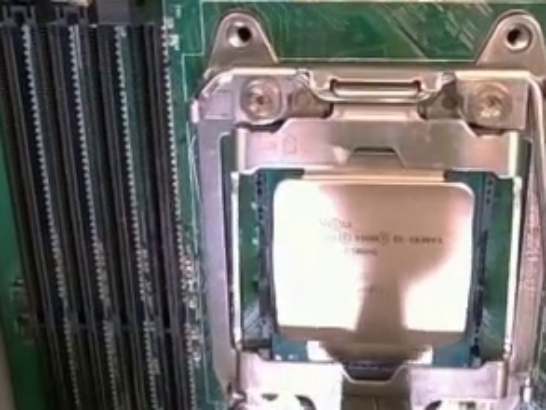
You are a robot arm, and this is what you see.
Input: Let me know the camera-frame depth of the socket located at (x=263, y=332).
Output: 170 millimetres
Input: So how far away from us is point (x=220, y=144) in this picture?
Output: 158 millimetres
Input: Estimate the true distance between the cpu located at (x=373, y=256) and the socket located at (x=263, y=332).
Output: 33 millimetres
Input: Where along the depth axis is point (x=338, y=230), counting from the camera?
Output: 156 millimetres
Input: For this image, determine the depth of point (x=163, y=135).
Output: 161 millimetres
